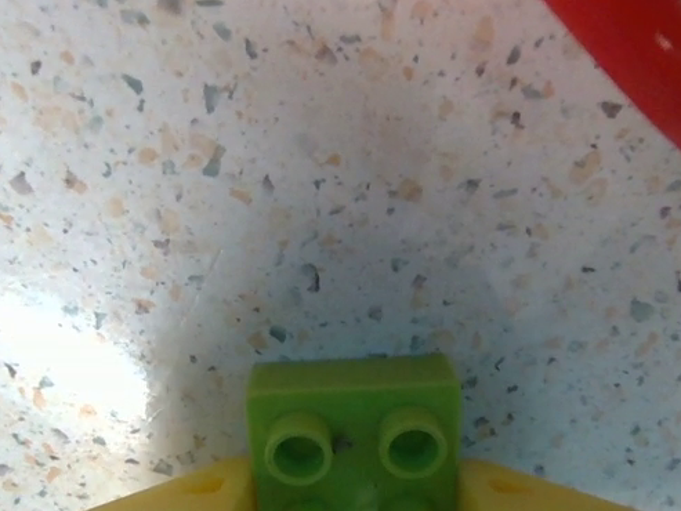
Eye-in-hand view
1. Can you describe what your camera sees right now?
I see a pale speckled surface with a bright patch of glare on the left. A green toy brick with round studs is at the bottom, between the yellow tips of my gripper. Part of a smooth red object shows in the top right corner.
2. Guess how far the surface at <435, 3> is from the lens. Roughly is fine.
about 73 millimeters
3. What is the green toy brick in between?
The two yellow gripper fingers.
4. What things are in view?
A green toy brick, yellow gripper tips, part of a red object and a speckled surface.
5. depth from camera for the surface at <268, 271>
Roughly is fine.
about 82 millimeters
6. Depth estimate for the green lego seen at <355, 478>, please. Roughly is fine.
about 79 millimeters
